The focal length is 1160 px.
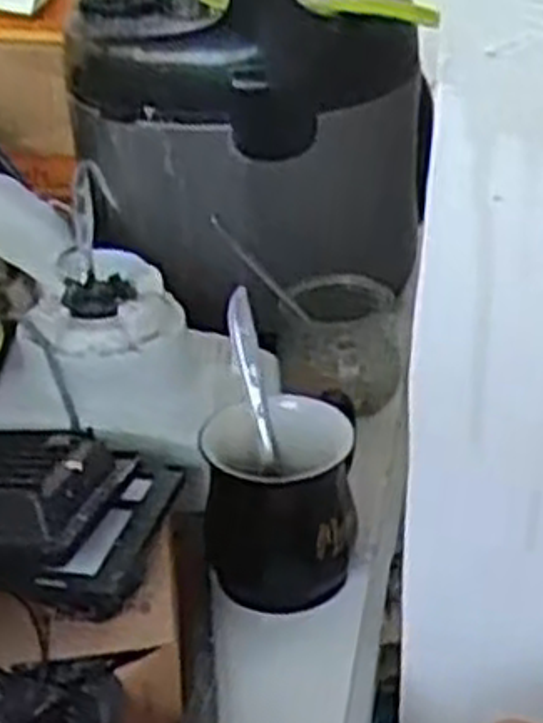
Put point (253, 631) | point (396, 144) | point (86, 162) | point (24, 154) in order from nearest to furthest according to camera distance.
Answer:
point (253, 631)
point (396, 144)
point (86, 162)
point (24, 154)

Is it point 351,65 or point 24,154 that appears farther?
point 24,154

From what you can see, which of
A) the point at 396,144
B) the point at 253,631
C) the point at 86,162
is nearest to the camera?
the point at 253,631

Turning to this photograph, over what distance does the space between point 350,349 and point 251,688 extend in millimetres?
253

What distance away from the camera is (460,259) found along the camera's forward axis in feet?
1.669

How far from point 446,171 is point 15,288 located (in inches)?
15.61

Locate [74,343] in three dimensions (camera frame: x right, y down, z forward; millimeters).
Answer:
(-114, -10, 676)

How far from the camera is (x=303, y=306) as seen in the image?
0.826 meters

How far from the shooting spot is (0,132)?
1.021m

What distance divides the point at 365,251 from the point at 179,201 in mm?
133

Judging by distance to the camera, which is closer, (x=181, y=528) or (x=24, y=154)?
(x=181, y=528)

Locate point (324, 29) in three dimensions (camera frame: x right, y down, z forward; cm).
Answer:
(3.5, -21.6, 78.7)

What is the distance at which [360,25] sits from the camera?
0.771 metres

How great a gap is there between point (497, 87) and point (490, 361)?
13.5 centimetres

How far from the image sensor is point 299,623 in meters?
0.634

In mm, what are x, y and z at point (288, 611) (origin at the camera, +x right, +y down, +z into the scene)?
(9, 139, 631)

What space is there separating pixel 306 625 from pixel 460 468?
5.30 inches

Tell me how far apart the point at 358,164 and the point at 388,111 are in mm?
40

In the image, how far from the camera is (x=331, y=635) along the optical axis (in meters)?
0.637

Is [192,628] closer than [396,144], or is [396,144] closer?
[192,628]

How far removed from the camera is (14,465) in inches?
21.87

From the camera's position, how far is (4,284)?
2.609 feet

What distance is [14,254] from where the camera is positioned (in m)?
0.784
